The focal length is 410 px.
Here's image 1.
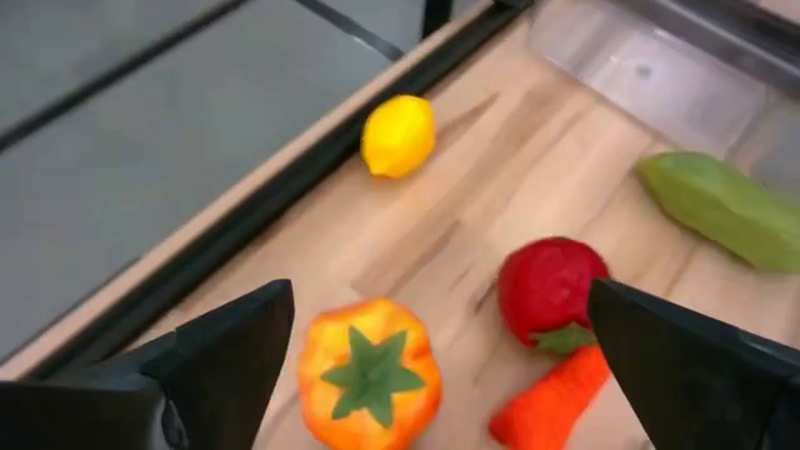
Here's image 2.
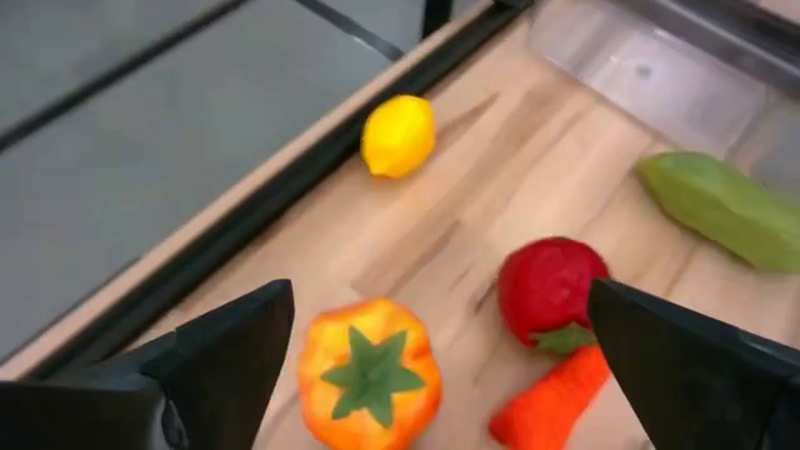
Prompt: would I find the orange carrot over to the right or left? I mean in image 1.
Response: right

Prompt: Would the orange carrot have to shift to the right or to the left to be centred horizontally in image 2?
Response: left

